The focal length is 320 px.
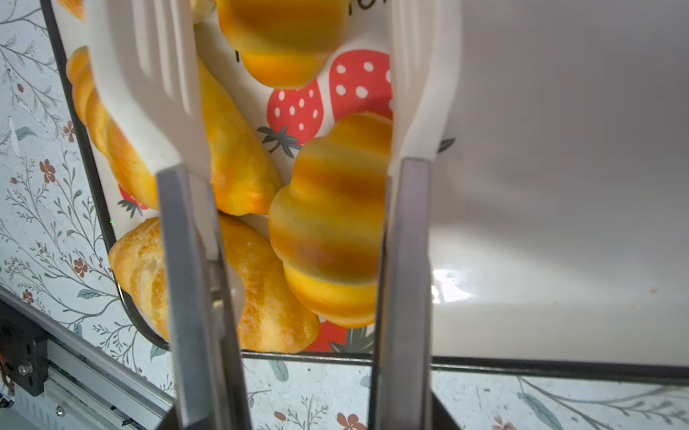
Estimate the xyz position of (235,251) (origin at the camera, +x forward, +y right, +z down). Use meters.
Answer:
(0.161, -0.056, 0.017)

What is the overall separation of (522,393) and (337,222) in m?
0.124

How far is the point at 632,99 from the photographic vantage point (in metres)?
0.127

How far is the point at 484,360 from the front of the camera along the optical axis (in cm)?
15.3

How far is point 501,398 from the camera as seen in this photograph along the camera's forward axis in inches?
6.79

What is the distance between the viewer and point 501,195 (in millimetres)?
147

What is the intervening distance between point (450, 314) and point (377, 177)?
0.081 metres

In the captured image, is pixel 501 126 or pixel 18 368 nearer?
pixel 501 126

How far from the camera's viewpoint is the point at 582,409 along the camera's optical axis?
16.3 cm

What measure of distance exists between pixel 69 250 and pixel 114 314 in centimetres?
6.4

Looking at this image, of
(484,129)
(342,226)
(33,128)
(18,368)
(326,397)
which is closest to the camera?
(342,226)

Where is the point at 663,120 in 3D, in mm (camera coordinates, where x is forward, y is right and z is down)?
(126, 113, -32)

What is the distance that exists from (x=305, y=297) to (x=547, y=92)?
124 millimetres

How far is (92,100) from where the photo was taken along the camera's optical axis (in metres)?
0.143

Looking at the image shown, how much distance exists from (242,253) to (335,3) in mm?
115

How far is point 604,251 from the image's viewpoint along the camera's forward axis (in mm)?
142

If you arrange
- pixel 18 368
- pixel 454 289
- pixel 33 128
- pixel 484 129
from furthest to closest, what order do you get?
pixel 18 368
pixel 33 128
pixel 454 289
pixel 484 129

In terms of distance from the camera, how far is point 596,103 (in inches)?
5.12

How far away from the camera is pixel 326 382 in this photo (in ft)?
0.660

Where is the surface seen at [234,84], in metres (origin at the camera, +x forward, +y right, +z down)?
(0.168, -0.061, -0.068)

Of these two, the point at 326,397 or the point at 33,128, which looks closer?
the point at 326,397

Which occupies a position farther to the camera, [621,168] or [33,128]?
[33,128]

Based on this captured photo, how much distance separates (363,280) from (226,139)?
86mm
